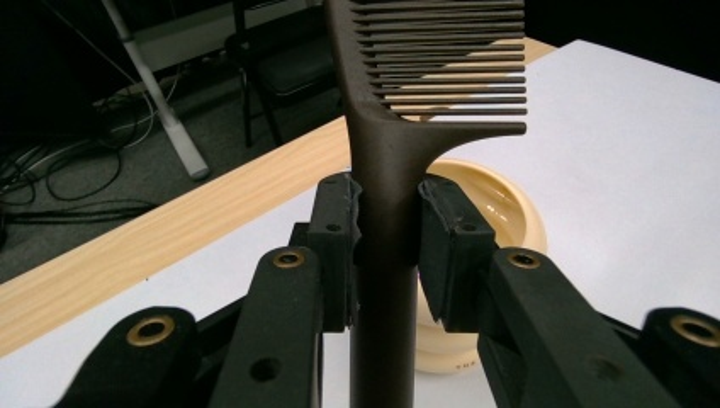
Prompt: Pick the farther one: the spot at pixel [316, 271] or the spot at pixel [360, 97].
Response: The spot at pixel [360, 97]

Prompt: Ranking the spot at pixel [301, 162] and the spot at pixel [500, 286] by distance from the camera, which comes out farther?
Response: The spot at pixel [301, 162]

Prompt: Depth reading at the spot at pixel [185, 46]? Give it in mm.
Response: 1424 millimetres

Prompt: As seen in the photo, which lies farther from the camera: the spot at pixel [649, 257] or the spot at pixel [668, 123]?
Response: The spot at pixel [668, 123]

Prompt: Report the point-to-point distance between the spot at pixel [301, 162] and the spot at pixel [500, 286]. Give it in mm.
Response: 355 millimetres

